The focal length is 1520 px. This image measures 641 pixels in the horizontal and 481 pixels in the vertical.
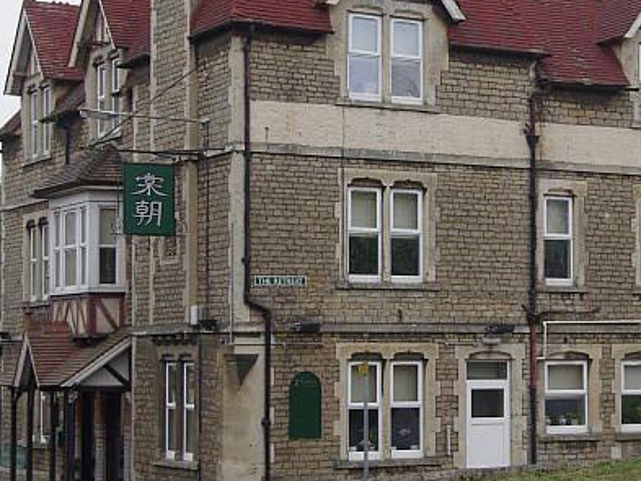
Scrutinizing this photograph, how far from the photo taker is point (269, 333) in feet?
91.0

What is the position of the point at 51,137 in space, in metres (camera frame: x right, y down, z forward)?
(-6.72, -2.57, 38.18)

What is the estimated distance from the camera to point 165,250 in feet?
99.4

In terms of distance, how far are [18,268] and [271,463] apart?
14697 millimetres

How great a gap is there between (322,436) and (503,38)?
29.0 ft

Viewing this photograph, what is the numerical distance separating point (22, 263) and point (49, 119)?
4.31 m

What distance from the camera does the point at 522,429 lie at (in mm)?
30342

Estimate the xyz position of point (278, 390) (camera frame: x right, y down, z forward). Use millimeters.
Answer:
(-777, 2753, 27878)

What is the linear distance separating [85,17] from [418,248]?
10665mm

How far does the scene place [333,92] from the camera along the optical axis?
28.6 meters

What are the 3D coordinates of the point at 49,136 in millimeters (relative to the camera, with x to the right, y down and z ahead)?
(-6784, -2617, 38343)

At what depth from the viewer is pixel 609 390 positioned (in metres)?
31.2

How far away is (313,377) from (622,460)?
732cm

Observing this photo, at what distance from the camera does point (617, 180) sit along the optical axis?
31.6m

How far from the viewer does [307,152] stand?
92.9 feet

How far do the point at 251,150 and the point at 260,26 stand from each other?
2281mm

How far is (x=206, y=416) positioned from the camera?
28425 mm

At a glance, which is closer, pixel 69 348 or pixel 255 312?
pixel 255 312

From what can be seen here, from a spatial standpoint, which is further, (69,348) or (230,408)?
(69,348)

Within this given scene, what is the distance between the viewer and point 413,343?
95.7 feet
